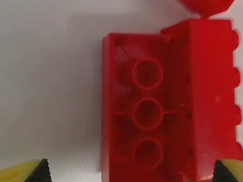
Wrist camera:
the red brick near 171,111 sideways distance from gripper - 0.017 m to the right.
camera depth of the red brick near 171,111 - 0.119 m.
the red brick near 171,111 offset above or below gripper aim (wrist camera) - 0.004 m up.
